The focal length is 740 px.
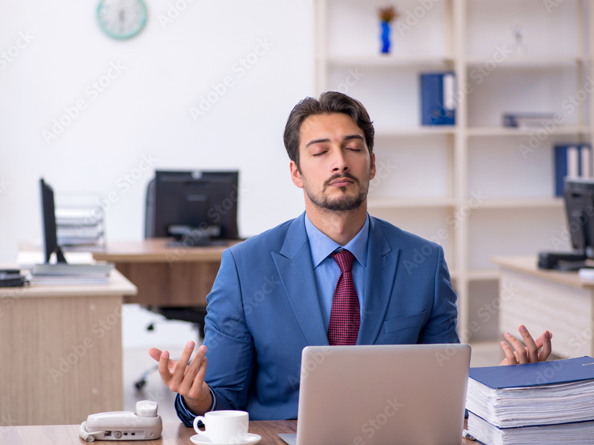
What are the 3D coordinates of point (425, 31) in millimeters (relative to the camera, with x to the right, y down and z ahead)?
(925, -1379, 5410)

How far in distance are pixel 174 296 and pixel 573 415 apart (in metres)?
3.02

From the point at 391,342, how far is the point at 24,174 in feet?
13.3

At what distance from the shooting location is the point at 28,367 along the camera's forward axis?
2768mm

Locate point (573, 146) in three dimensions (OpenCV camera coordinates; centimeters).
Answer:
(195, -54, 531)

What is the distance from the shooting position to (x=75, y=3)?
16.6 ft

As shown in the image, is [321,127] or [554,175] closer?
[321,127]

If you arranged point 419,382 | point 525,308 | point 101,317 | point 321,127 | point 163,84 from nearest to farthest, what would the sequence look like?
1. point 419,382
2. point 321,127
3. point 101,317
4. point 525,308
5. point 163,84

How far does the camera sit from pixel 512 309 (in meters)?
4.20

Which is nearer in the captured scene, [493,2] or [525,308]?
[525,308]

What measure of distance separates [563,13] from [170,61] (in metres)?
2.90

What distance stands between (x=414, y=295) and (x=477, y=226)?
4.01 m

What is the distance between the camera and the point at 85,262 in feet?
11.0

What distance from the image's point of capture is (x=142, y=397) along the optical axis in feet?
13.2

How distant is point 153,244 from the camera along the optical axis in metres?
4.23

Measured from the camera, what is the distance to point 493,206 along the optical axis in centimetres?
541

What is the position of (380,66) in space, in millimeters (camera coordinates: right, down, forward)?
(602, -1127, 5384)

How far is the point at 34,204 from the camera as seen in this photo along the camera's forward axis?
16.6ft

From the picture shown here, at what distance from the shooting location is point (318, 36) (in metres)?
5.23

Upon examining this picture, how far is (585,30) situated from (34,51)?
13.0ft

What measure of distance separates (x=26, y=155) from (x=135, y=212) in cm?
83

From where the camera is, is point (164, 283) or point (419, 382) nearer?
point (419, 382)

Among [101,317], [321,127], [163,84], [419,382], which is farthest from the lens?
[163,84]
